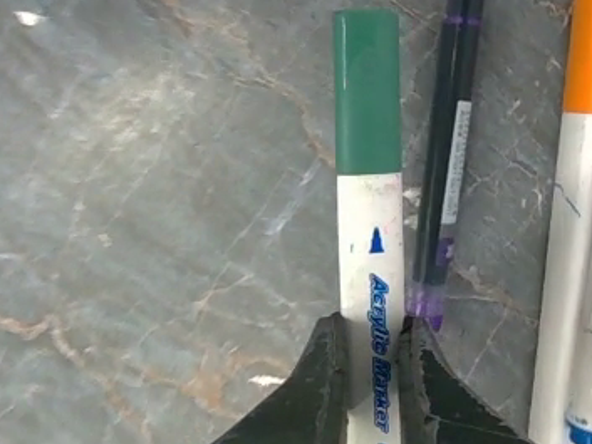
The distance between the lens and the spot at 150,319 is 0.20 meters.
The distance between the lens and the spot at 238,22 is 0.18 meters.
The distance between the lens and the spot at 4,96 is 0.20 meters.
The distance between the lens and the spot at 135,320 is 0.20 meters.
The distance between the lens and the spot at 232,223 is 0.19 meters.
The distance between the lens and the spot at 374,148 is 0.13 meters.
